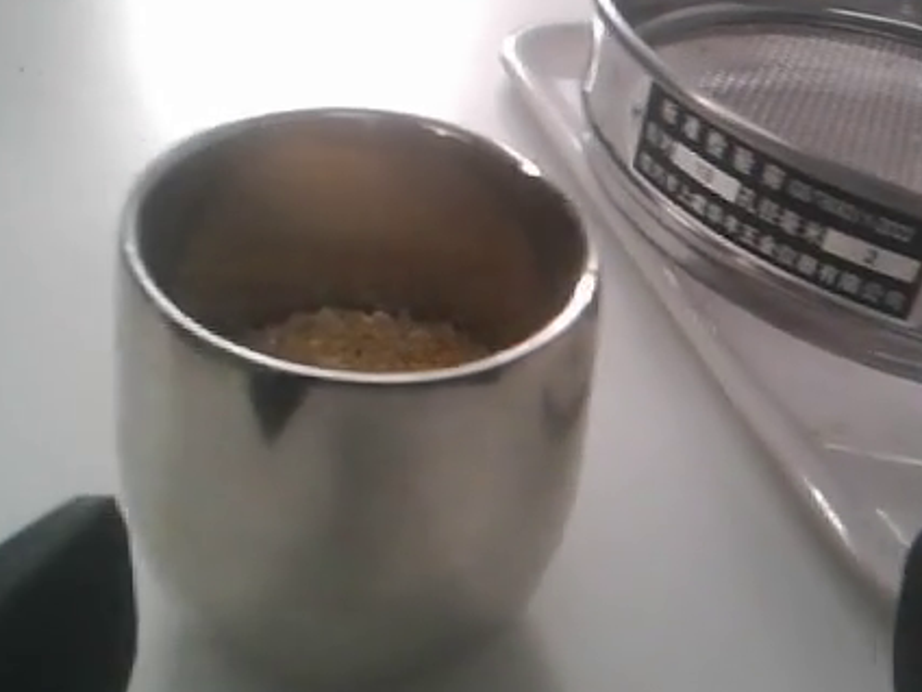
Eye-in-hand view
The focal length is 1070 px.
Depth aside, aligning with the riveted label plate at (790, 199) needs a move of 6.2 centimetres to the right and 0.9 centimetres up.
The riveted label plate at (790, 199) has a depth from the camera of 24.3 centimetres.
